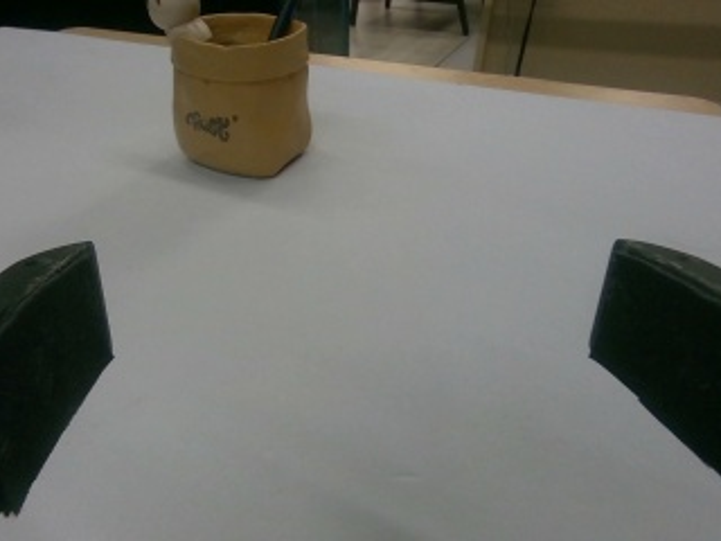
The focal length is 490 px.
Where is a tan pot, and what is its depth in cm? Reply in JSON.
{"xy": [239, 73], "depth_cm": 25.6}
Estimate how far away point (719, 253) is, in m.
0.22
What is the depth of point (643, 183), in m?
0.27
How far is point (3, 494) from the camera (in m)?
0.06
